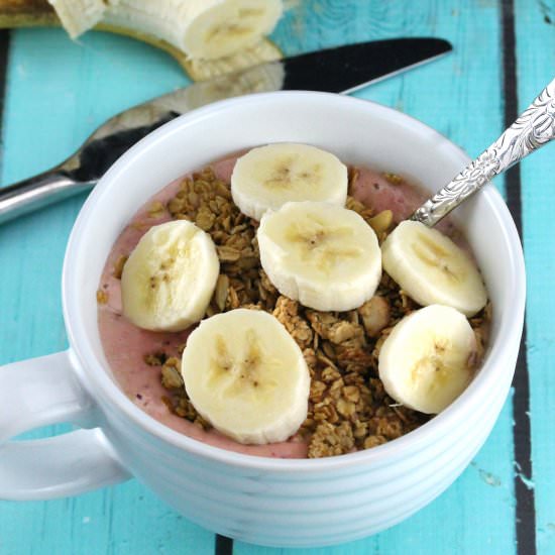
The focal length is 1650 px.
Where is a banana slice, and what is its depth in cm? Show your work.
Location: (246, 376)
Opposite edges: (207, 319), (289, 436)
Size in pixels = √((289 - 207)² + (436 - 319)²) = 143 px
True size ≈ 3.5 cm
Depth = focal length · true size / size in pixels = 1650 · 3.5 / 143 = 40.4 cm
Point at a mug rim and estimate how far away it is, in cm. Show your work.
Location: (271, 462)
Opposite edges: (62, 293), (522, 317)
Size in pixels = √((522 - 62)² + (317 - 293)²) = 461 px
True size ≈ 11.0 cm
Depth = focal length · true size / size in pixels = 1650 · 11.0 / 461 = 39.4 cm
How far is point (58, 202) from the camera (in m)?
0.52
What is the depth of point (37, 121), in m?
0.55
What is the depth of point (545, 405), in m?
0.47
